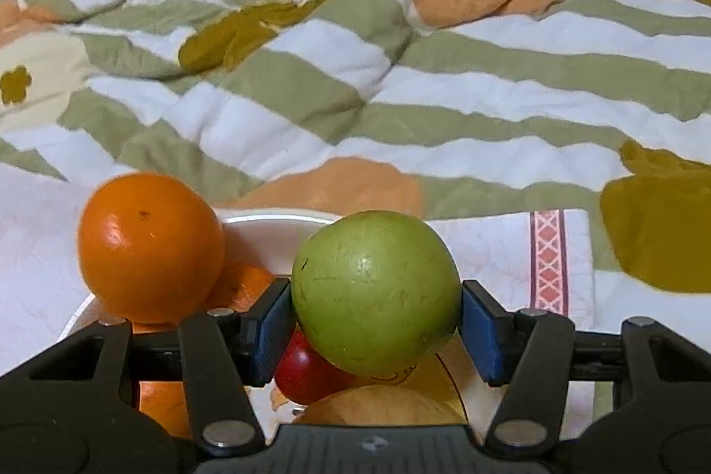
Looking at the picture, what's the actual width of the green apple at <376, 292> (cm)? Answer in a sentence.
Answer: The real width of the green apple at <376, 292> is roughly 4.4 cm.
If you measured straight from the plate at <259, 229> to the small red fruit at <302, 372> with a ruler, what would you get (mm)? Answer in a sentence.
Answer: A straight line from the plate at <259, 229> to the small red fruit at <302, 372> would be 65 mm long.
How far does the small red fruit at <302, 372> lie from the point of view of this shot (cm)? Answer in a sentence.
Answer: The small red fruit at <302, 372> is at a depth of 17.3 cm.
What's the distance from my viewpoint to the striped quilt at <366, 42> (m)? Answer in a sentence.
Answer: The camera is separated from the striped quilt at <366, 42> by 0.581 m.
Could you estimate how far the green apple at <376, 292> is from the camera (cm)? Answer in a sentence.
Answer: The green apple at <376, 292> lies at roughly 11.7 cm from the camera.
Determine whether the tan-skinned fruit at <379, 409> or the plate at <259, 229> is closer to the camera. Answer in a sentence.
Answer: The tan-skinned fruit at <379, 409> and the plate at <259, 229> differ in depth, and the closer of them is the tan-skinned fruit.
